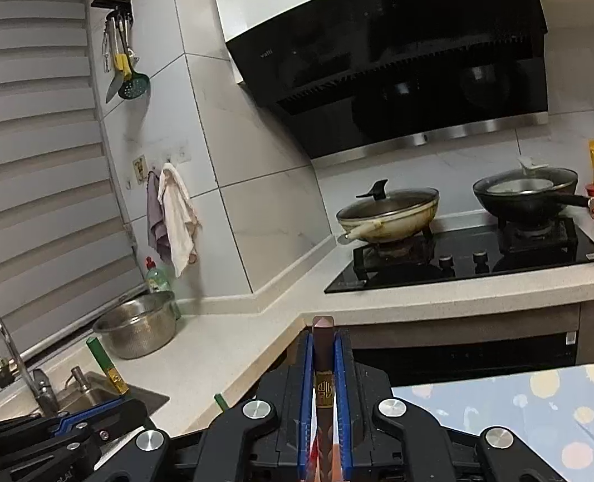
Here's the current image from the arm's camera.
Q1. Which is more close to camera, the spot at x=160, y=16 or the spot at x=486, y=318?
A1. The spot at x=486, y=318 is nearer.

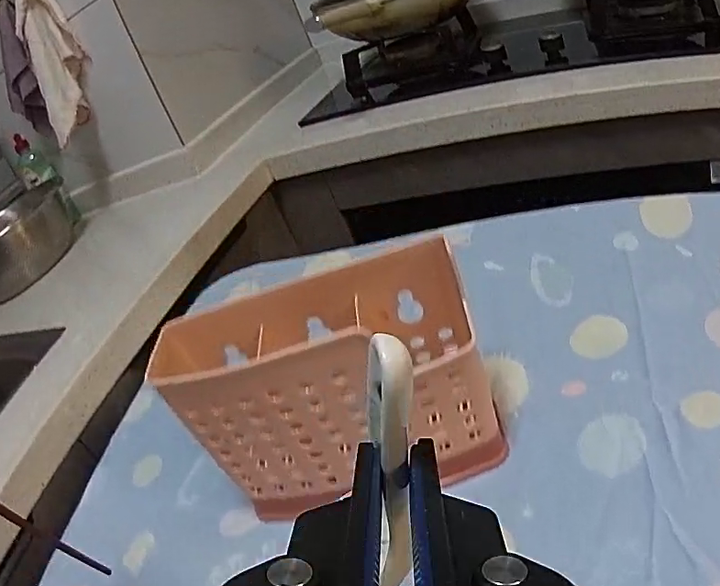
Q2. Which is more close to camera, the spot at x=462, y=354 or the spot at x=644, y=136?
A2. The spot at x=462, y=354 is nearer.

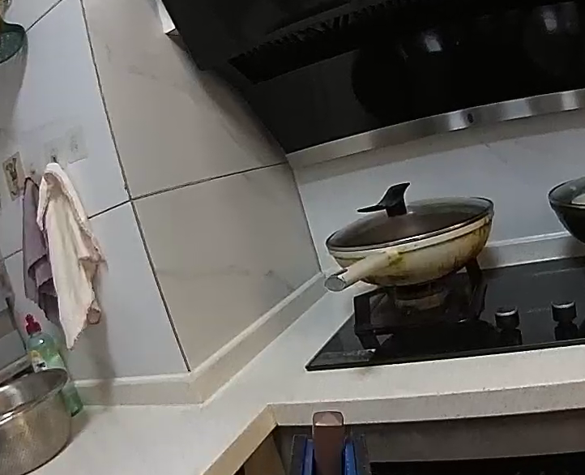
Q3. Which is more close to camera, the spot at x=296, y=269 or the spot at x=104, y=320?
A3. The spot at x=104, y=320 is nearer.

